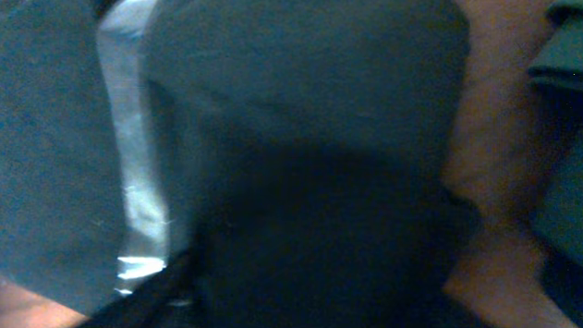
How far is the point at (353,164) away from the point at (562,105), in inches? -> 2.3
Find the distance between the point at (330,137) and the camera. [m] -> 0.088
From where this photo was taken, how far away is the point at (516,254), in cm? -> 8.6
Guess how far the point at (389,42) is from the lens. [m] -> 0.086
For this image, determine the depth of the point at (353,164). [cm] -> 8.8
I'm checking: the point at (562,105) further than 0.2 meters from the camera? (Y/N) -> N
